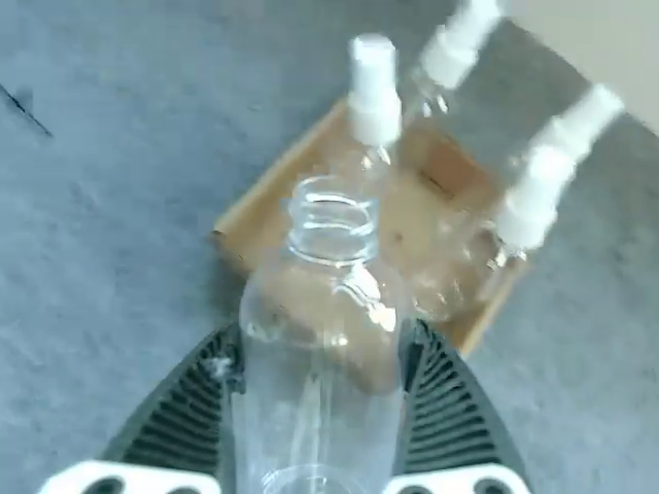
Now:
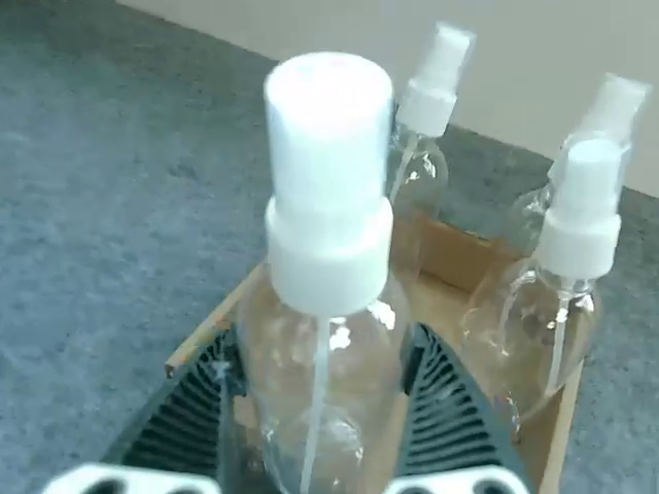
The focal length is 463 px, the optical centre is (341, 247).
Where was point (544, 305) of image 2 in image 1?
[491, 249]
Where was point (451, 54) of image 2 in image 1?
[480, 22]
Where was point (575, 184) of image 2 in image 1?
[530, 187]
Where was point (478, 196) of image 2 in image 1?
[489, 100]
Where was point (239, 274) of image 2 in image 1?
[262, 150]
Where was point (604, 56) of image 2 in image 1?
out of view
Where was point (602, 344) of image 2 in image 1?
[545, 258]
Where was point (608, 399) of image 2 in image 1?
[531, 301]
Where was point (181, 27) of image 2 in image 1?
out of view
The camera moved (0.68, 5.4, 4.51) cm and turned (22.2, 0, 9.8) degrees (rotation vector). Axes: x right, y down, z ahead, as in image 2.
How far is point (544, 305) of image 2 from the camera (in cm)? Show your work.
Match in image 1: (491, 249)
Lens distortion: small
Corrected for the turn = (491, 249) rotated by (-22.2, 0, -9.8) degrees = (516, 409)
Disparity in y = 409 − 305 = 104 px
Pixels from centre = 409 − 247 = 162 px
Depth = (focal length × move down − pixels from centre × move ahead) / disparity = (463 × 5.4 − 162 × 4.51) / 104 = (2500.2 − 730.62) / 104 = 1769.58 / 104 = 17.0 cm
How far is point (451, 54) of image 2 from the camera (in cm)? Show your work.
Match in image 1: (480, 22)
Lens distortion: small
Corrected for the turn = (480, 22) rotated by (-22.2, 0, -9.8) degrees = (444, 199)
Disparity in y = 199 − 54 = 145 px
Pixels from centre = 199 − 247 = -48 px
Depth = (focal length × move down − pixels from centre × move ahead) / disparity = (463 × 5.4 − (-48) × 4.51) / 145 = (2500.2 − (-216.48)) / 145 = 2716.68 / 145 = 18.7 cm
